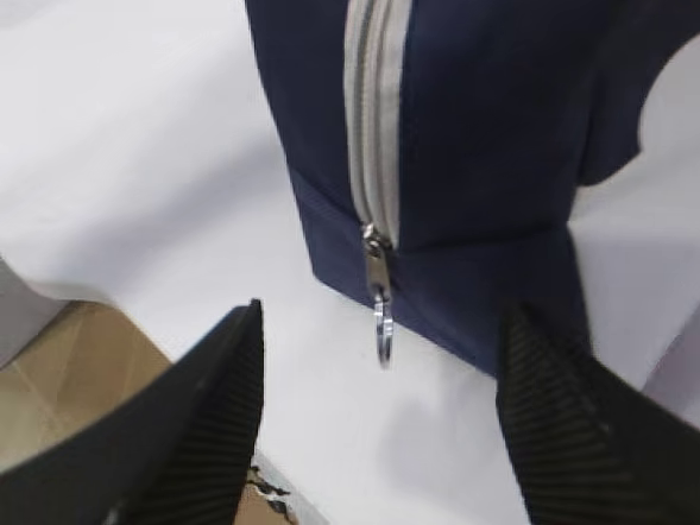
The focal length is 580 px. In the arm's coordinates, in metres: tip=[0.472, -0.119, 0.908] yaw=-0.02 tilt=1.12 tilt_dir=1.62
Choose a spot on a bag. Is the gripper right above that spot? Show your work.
Bag: pixel (498, 108)
Going straight down, the gripper lands at: (419, 495)
Gap right in the image: about 0.031 m
Gap up in the image: about 0.048 m
Image right, in the arm's axes = (cos(yaw), sin(yaw)) = (cos(-0.02), sin(-0.02)) = (1.000, -0.020)
Image up, in the arm's axes = (-sin(yaw), cos(yaw)) = (0.020, 1.000)
Move = gap right * image right + gap up * image up = 0.031 * (1.000, -0.020) + 0.048 * (0.020, 1.000) = (0.032, 0.047) m
New position = tip + move = (0.472, -0.119) + (0.032, 0.047) = (0.504, -0.072) m
Length of the move = sqrt(0.032^2 + 0.047^2) = 0.057 m
Lined up (within 0.02 m)? 0.057 >= 0.02, so no
